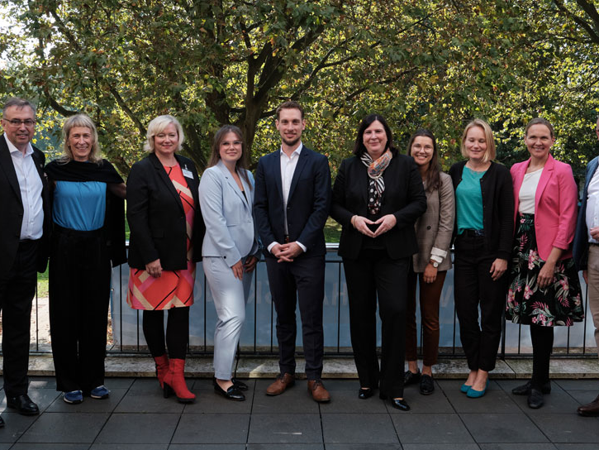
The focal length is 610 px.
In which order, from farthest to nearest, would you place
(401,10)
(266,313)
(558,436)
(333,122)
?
(333,122)
(401,10)
(266,313)
(558,436)

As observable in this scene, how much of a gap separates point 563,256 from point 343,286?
281cm

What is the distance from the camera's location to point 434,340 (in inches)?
189

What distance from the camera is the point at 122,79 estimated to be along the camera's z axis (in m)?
7.87

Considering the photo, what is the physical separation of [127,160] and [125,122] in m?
1.12

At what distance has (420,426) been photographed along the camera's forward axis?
410cm

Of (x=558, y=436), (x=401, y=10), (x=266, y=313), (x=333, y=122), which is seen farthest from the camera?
(x=333, y=122)

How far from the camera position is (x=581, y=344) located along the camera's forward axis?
6.77 meters

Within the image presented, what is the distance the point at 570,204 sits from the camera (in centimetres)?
435

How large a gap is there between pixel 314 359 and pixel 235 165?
1580 mm

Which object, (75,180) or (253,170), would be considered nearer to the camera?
(75,180)

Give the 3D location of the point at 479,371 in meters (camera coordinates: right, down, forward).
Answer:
(1.38, 1.12, 4.71)

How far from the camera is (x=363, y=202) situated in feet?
14.5

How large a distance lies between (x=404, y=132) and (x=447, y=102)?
1.30 meters

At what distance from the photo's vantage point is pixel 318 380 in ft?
15.2

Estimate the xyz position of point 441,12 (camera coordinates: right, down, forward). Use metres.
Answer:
(1.86, -2.78, 8.01)

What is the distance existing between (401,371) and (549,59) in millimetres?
8751

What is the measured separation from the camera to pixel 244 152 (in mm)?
4697

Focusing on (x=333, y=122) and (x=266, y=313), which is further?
(x=333, y=122)

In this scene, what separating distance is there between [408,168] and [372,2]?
5.65 m

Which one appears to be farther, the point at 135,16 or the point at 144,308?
the point at 135,16

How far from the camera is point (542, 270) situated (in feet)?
14.4

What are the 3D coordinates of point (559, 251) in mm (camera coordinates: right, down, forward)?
(1852, 191, 4362)
